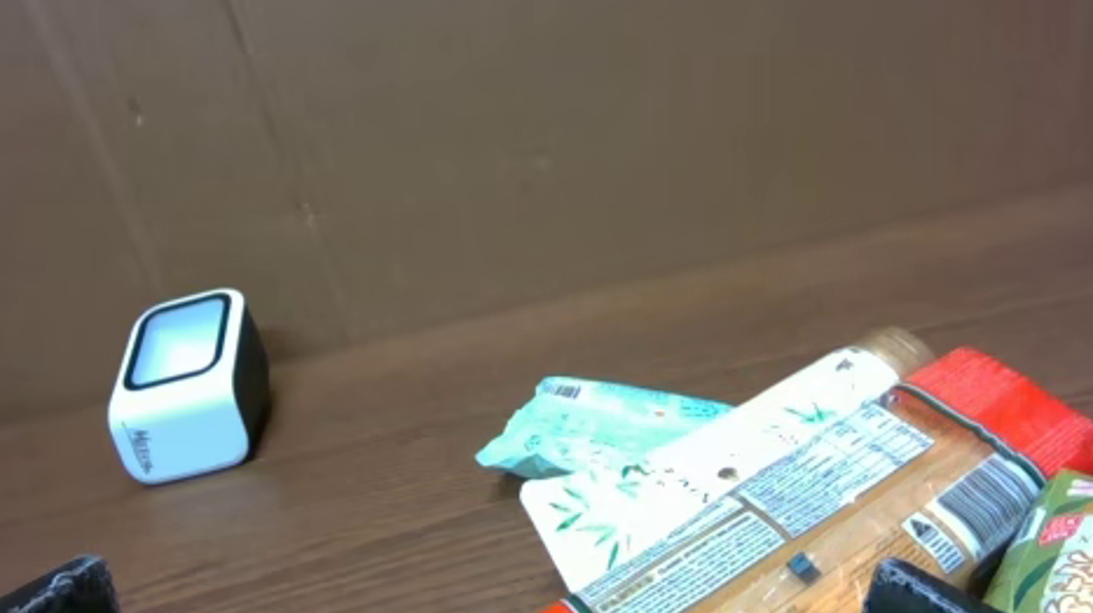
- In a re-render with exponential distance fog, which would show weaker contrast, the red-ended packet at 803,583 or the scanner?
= the scanner
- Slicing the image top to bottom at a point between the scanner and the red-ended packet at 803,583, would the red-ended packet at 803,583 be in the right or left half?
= right
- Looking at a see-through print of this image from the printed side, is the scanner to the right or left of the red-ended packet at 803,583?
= left
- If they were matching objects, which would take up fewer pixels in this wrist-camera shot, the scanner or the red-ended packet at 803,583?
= the scanner
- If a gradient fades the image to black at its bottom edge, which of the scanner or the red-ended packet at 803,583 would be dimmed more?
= the red-ended packet
